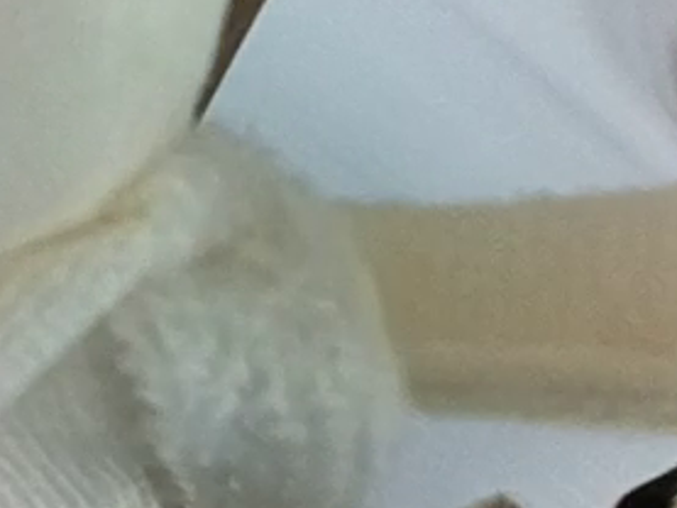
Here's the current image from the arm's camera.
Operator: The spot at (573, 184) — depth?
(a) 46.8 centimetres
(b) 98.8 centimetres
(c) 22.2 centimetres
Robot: c
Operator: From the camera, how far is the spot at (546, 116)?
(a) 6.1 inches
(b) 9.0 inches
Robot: b
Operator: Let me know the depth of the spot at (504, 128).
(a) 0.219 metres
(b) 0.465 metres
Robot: a
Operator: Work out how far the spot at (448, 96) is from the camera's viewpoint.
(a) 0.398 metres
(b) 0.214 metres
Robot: b
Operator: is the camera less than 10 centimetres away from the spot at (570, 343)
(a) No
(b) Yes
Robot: b
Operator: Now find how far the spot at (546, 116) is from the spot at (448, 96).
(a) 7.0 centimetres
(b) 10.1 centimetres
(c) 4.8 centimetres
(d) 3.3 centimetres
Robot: d
